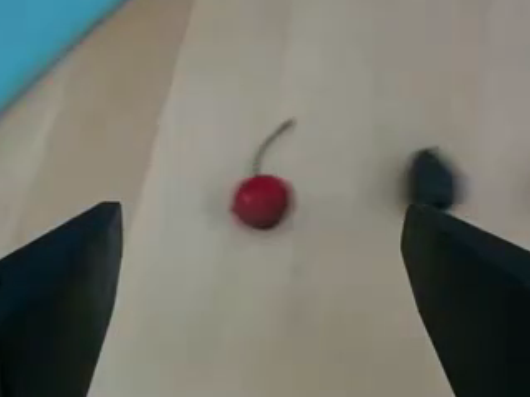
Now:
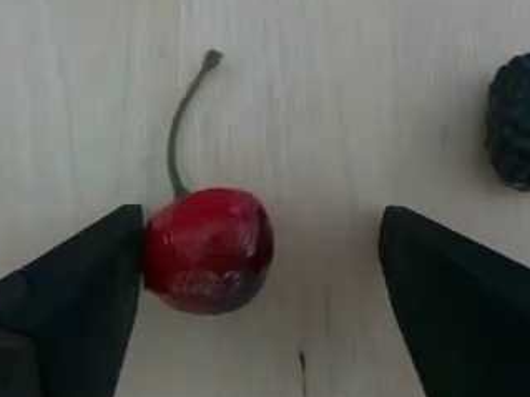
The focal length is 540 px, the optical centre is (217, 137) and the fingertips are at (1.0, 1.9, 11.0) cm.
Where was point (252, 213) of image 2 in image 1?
[287, 188]
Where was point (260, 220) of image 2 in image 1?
[290, 192]
